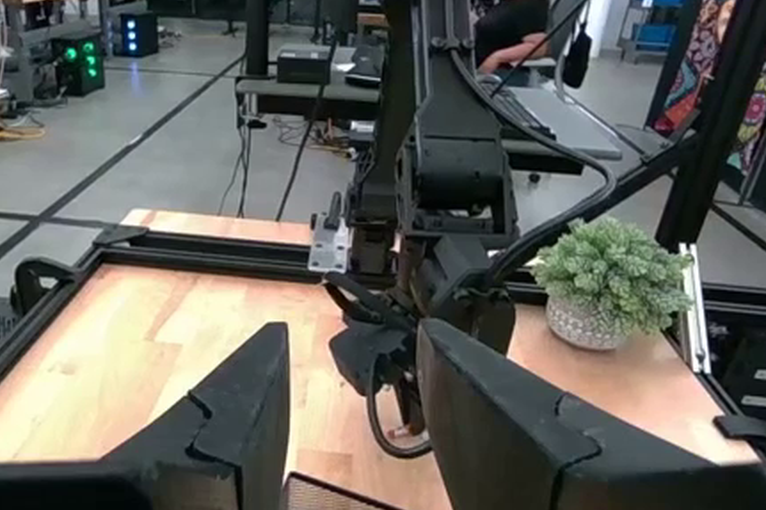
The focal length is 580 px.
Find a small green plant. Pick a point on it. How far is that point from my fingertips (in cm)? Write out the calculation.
Where the fingertips would meet: pixel (352, 339), depth ≈ 11.0 cm
Small green plant: pixel (605, 269), depth ≈ 60.0 cm
Forward = object depth - fingertip depth = 60.0 - 11.0 = 49.0 cm
Right of the fingertips ≈ 31.0 cm
Down from the fingertips ≈ 1.3 cm
Total distance = sqrt(forward^2 + right^2 + down^2) = sqrt(49.0^2 + 31.0^2 + 1.3^2) = 58.0 cm
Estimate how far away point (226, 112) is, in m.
4.481
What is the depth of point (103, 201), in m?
2.929
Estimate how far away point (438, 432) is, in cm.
9.4
